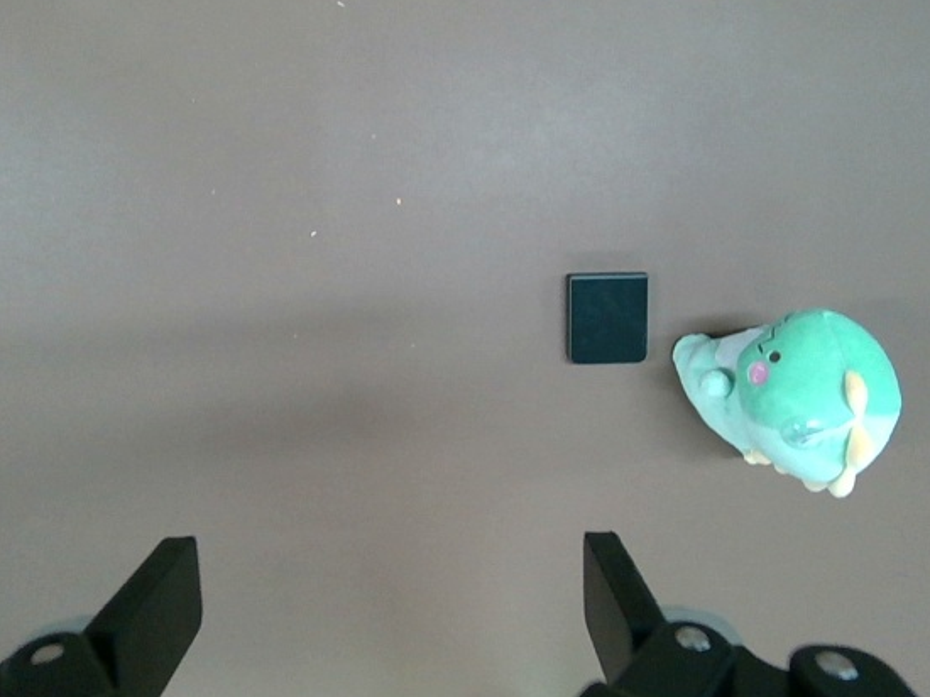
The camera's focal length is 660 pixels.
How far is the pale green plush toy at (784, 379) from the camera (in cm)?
45.9
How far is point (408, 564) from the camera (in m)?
0.647
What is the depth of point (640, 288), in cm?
58.9
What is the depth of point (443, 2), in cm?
56.4
